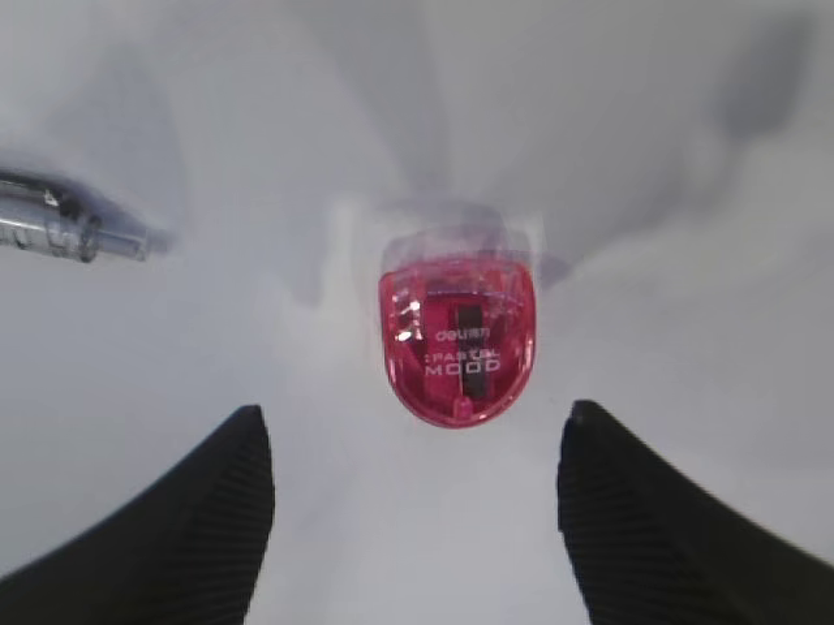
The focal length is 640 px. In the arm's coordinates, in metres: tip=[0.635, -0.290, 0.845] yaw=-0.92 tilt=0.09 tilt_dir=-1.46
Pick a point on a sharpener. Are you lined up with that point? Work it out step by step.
Sharpener: pixel (459, 341)
Spot straight below the gripper: (400, 340)
Offset right in the image ≈ 0.014 m
Offset up in the image ≈ 0.000 m
Image right, in the arm's axes = (cos(yaw), sin(yaw)) = (cos(-0.92), sin(-0.92)) = (0.606, -0.796)
Image up, in the arm's axes = (-sin(yaw), cos(yaw)) = (0.796, 0.606)
Move = offset right × image right + offset up × image up = 0.014 × (0.606, -0.796) + 0.000 × (0.796, 0.606) = (0.008, -0.011) m
Target = tip + move = (0.635, -0.290) + (0.008, -0.011) = (0.643, -0.301) m
Length of the move = √(0.008² + (-0.011)²) = 0.014 m
Lined up (within 0.02 m)? 0.014 < 0.02, so yes
